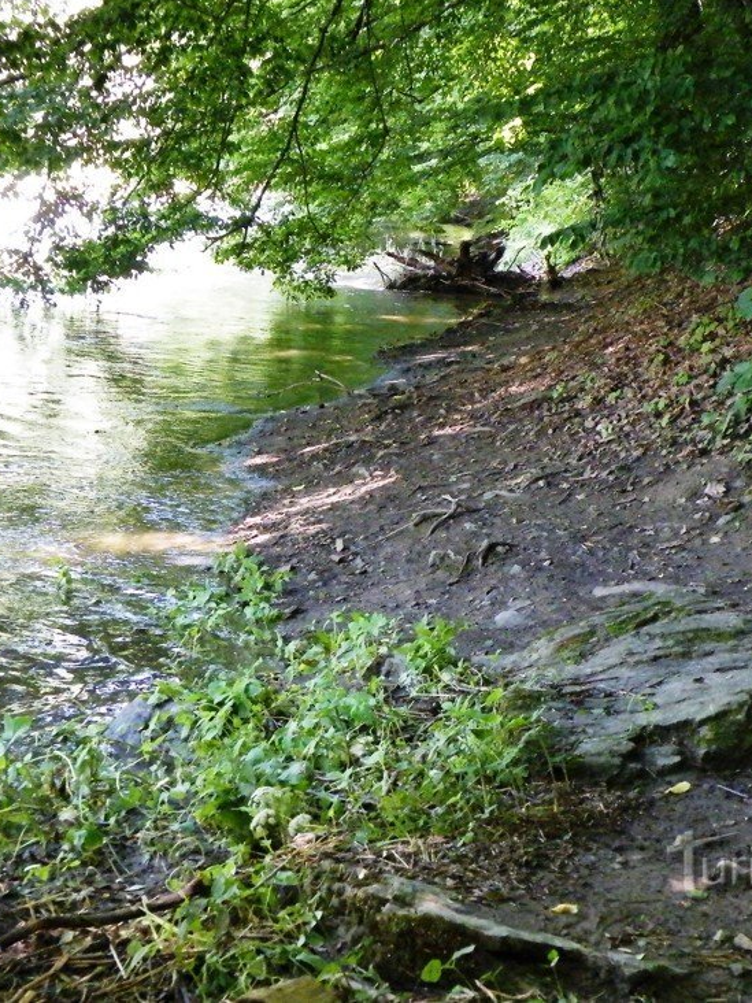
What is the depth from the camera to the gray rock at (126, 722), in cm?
511.7
